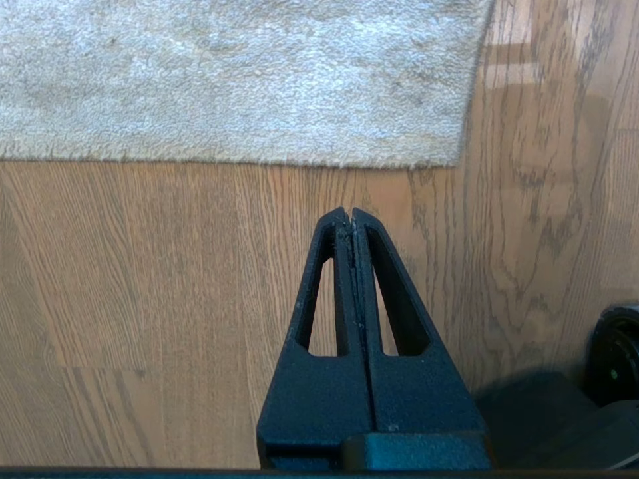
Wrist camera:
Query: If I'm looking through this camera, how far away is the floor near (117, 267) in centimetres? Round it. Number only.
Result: 51
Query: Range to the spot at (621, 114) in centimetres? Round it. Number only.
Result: 43
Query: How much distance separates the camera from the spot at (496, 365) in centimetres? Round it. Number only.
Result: 56
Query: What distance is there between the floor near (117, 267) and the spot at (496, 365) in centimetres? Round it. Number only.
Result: 49
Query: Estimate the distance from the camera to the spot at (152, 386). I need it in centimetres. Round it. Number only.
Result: 58
